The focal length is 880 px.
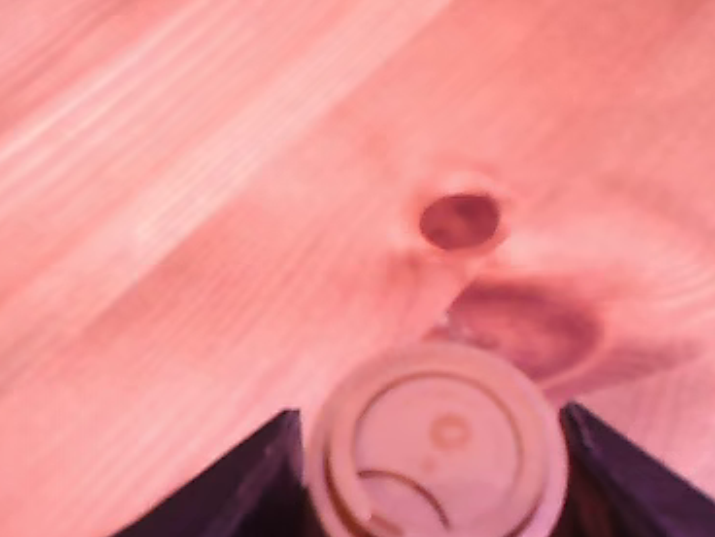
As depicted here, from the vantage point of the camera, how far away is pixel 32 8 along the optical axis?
201 mm

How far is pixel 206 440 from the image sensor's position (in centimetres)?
14.2

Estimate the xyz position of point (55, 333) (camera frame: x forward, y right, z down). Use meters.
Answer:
(0.154, -0.052, 0.011)

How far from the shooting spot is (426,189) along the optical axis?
6.69 inches

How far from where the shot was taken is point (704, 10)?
0.20 metres

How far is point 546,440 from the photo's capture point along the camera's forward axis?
0.334ft

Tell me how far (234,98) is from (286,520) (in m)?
0.10

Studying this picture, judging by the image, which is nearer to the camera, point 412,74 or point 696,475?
point 696,475

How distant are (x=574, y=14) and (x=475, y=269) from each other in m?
0.07

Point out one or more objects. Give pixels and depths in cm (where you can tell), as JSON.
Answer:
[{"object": "pine tabletop", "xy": [154, 119], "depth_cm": 18.2}, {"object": "small brown tapered coffee capsule", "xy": [436, 469]}]

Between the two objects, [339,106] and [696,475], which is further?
[339,106]

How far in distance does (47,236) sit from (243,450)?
0.07 meters

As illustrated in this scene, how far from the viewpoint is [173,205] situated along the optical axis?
0.554 ft

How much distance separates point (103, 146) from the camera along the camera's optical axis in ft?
0.58

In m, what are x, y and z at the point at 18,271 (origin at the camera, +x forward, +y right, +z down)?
(0.161, -0.061, 0.000)

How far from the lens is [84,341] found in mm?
153

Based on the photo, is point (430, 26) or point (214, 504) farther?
point (430, 26)

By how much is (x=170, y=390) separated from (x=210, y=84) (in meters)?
0.07
